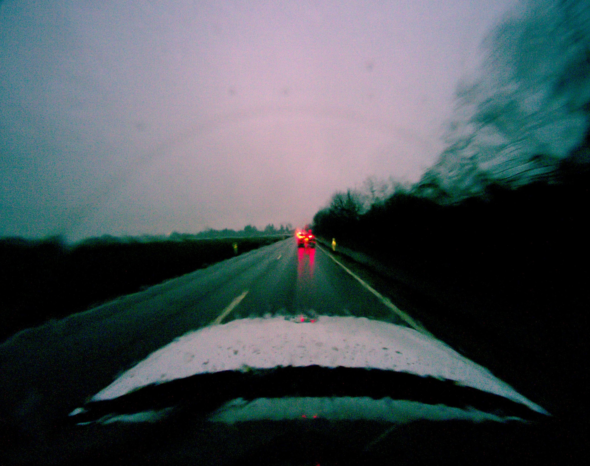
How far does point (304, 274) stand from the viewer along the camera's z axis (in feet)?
26.4

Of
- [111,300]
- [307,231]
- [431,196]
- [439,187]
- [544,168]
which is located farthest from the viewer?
[307,231]

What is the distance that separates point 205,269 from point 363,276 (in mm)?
7558

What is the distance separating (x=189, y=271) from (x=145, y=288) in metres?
3.66

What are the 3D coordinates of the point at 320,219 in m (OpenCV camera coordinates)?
(5.07, -2.87, 53.42)

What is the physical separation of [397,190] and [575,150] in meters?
16.7

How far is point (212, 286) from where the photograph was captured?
6653 mm

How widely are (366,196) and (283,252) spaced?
21296mm

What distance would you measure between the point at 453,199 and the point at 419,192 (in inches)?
118

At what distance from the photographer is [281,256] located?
1481 centimetres

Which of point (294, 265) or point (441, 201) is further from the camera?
point (441, 201)

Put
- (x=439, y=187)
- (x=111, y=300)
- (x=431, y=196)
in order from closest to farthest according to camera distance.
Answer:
(x=111, y=300)
(x=431, y=196)
(x=439, y=187)

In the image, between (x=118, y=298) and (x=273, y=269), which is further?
(x=273, y=269)

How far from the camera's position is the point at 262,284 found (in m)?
6.80

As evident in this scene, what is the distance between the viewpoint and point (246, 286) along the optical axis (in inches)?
260

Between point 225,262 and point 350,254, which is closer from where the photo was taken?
point 225,262

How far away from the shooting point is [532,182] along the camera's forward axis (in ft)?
29.4

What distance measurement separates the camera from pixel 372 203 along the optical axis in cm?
2202

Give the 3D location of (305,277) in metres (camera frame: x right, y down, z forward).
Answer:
(0.21, 1.55, 7.57)

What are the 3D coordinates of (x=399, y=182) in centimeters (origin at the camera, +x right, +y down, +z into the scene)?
(1054, -514, 2314)

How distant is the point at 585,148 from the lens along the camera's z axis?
6801 millimetres

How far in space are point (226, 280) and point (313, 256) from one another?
57.7ft

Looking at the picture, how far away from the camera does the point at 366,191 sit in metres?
34.6
